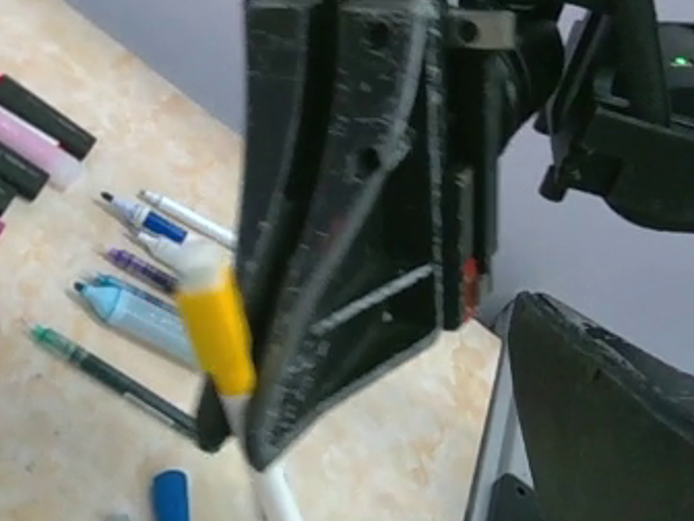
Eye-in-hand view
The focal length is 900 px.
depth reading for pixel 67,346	45 centimeters.
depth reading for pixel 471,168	26 centimeters.
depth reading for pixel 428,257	26 centimeters.
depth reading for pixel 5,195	49 centimeters.
